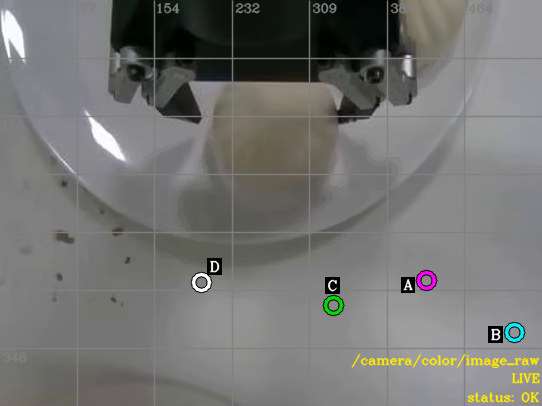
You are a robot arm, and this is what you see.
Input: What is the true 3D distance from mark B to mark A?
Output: About 2.7 inches.
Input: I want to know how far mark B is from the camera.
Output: About 9.4 inches.
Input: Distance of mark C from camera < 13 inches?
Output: Yep.
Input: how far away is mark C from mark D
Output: About 3.8 inches.
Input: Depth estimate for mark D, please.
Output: About 10.3 inches.
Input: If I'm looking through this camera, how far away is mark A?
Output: About 9.6 inches.
